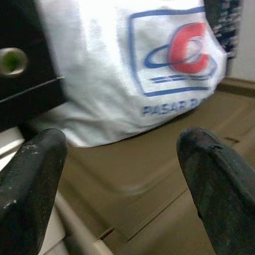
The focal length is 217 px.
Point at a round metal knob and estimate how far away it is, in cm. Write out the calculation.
Pixel: (8, 60)
Edge pixels: (10, 47), (10, 77)
Size in pixels = 77 − 47 = 30 px
Physical size ≈ 2.7 cm
Distance from the camera = focal length × physical size ÷ size in pixels = 217 × 2.7 ÷ 30 = 19.5 cm
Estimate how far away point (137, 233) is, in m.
0.17
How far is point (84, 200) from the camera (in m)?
0.21
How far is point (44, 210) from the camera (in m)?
0.07
